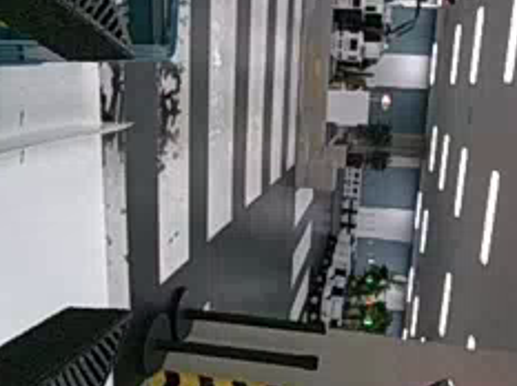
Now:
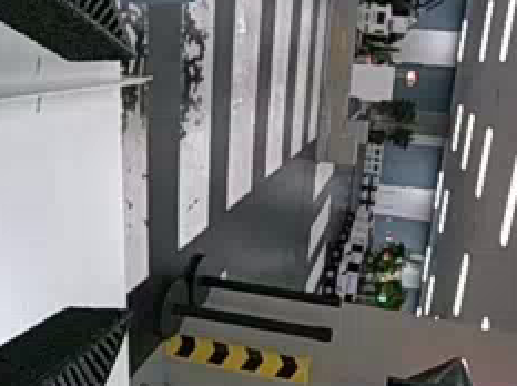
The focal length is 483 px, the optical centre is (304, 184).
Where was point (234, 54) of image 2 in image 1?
[210, 86]
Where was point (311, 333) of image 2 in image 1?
[297, 362]
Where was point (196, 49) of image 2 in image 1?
[172, 83]
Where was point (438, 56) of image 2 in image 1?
[411, 79]
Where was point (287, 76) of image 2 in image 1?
[263, 105]
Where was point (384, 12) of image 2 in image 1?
[357, 38]
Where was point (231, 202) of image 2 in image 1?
[212, 233]
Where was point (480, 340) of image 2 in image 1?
[466, 360]
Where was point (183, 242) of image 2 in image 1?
[164, 276]
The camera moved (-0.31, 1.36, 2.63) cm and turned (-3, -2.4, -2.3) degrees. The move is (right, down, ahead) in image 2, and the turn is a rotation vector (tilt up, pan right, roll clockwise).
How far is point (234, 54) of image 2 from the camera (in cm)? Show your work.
Same point in image 1: (210, 86)
Lens distortion: small
With the camera's turn undone = (210, 86) rotated by (3, 2.4, 2.3) degrees = (234, 57)
Shift in y = 57 - 54 = 3 px, too small to triangulate
Depth ≈ 305.7 cm
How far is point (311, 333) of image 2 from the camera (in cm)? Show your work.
Same point in image 1: (297, 362)
Lens distortion: small
With the camera's turn undone = (297, 362) rotated by (3, 2.4, 2.3) degrees = (311, 334)
Shift in y = 334 - 333 = 1 px, too small to triangulate
Depth ≈ 241.9 cm
